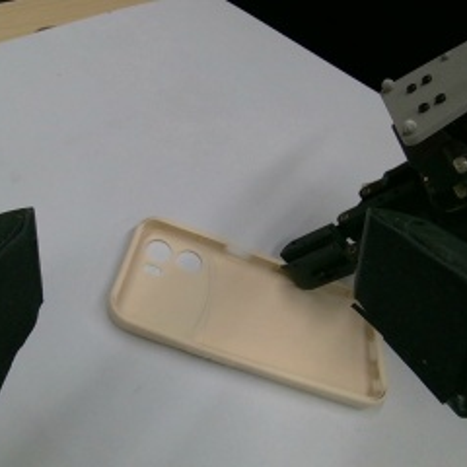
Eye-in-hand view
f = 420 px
Query: Roughly how long would you say the phone case is? Tell me briefly.
Result: 17.1 cm end to end.
